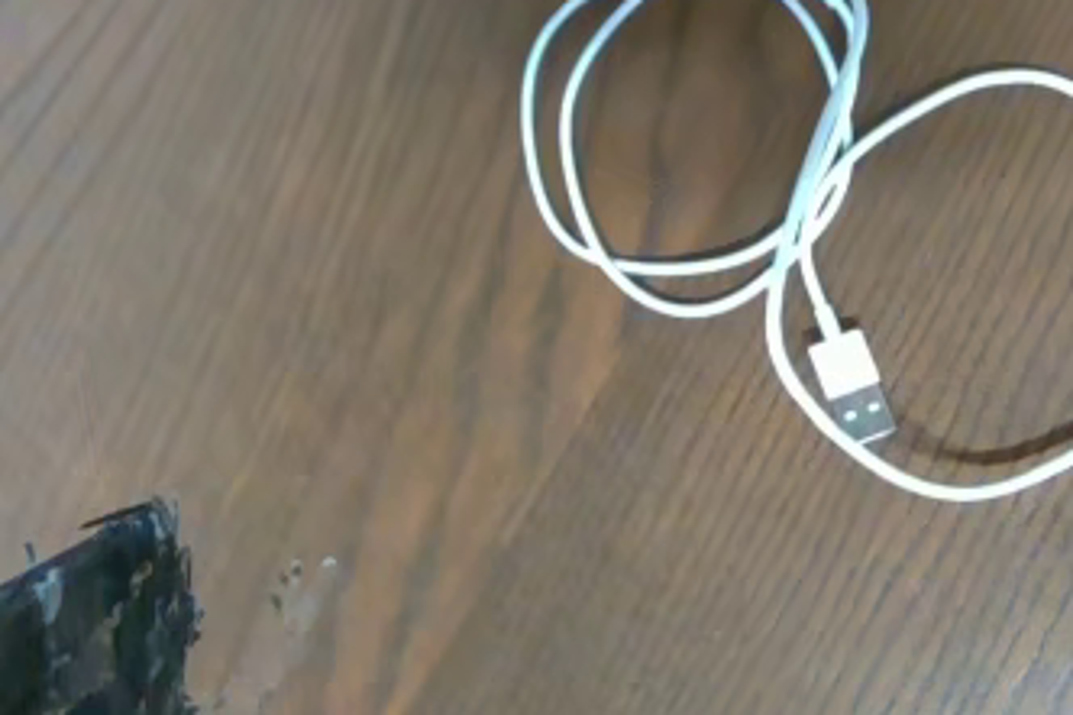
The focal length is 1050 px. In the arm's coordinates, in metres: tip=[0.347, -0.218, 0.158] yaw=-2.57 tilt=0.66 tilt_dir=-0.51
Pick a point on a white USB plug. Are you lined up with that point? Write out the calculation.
White USB plug: pixel (845, 370)
Where the gripper would land if it went straight down: (932, 466)
Error right in the image ≈ -0.020 m
Error up in the image ≈ 0.022 m
Image right, in the arm's axes = (cos(yaw), sin(yaw)) = (cos(-2.57), sin(-2.57)) = (-0.841, -0.541)
Image up, in the arm's axes = (-sin(yaw), cos(yaw)) = (0.541, -0.841)
Move = error right · image right + error up · image up = -0.020 · (-0.841, -0.541) + 0.022 · (0.541, -0.841) = (0.029, -0.008) m
New position = tip + move = (0.347, -0.218) + (0.029, -0.008) = (0.376, -0.226) m
Distance to move = √(0.029² + (-0.008)²) = 0.030 m
Lined up (within 0.02 m)? 0.030 ≥ 0.02, so no
